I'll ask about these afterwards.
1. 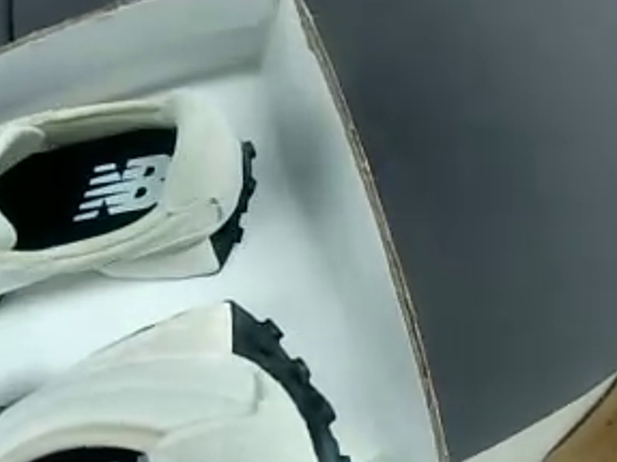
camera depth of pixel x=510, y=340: 0.319 m.
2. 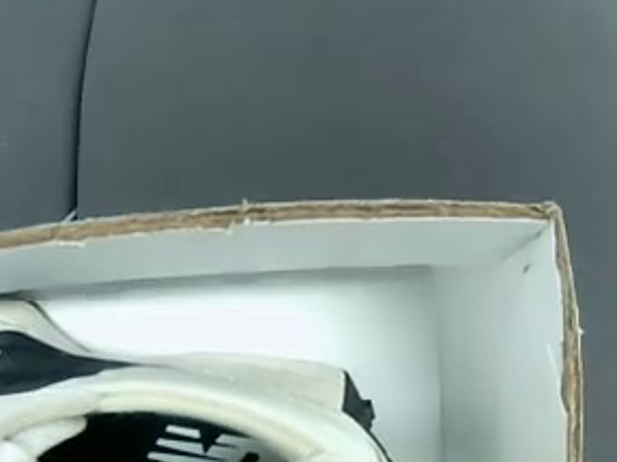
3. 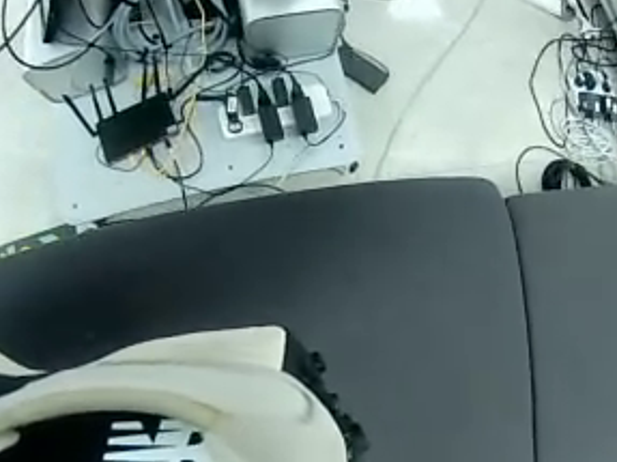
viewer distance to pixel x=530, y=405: 0.432 m.
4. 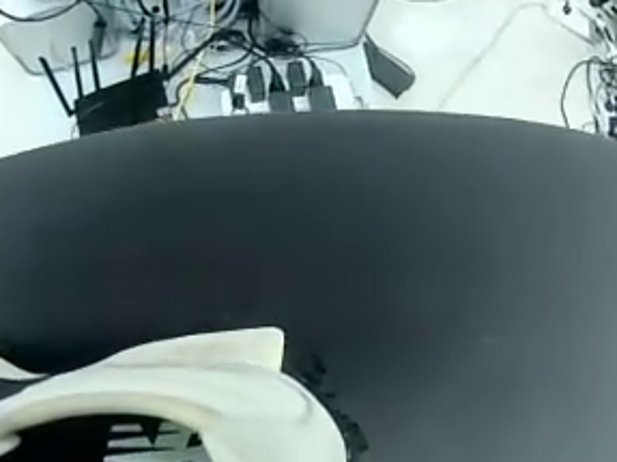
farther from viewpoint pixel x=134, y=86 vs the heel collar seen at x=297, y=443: Pixel x=134, y=86.
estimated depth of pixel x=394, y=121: 0.245 m.
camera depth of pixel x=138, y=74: 0.910 m.
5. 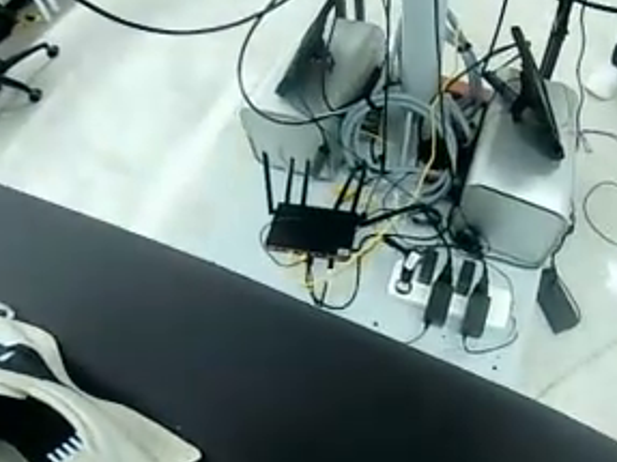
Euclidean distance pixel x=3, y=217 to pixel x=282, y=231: 0.743 m.
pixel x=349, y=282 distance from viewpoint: 1.015 m.
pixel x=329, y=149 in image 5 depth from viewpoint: 1.067 m.
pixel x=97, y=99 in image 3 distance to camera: 1.079 m.
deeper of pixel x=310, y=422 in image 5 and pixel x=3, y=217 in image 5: Pixel x=3, y=217 in image 5.
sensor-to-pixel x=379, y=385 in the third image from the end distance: 0.424 m.
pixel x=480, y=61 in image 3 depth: 1.326 m.
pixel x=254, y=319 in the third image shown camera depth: 0.426 m.
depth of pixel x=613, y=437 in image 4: 0.223 m.
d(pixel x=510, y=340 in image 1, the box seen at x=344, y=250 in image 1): 0.173 m.
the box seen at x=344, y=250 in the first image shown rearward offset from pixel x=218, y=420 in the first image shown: 0.149 m.
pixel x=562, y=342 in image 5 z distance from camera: 0.990 m.
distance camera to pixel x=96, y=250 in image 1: 0.185 m.
